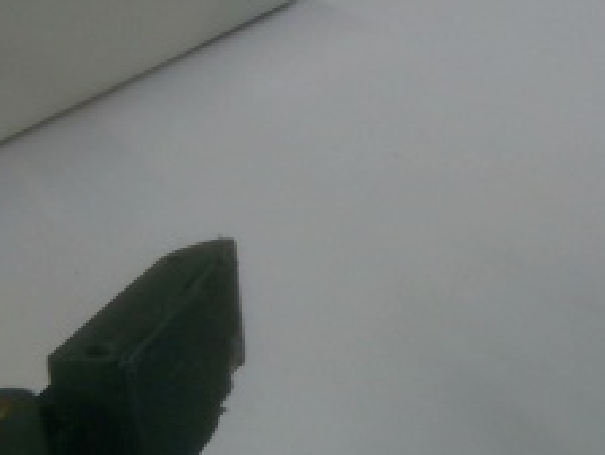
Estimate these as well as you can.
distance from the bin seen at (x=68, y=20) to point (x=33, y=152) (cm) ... 7.7
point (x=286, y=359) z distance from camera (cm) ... 23.0
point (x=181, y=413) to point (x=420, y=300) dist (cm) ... 16.8
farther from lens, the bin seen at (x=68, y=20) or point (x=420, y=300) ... bin seen at (x=68, y=20)
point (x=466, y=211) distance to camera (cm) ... 26.0
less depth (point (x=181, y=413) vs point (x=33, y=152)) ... point (x=181, y=413)
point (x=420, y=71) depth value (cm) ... 34.2
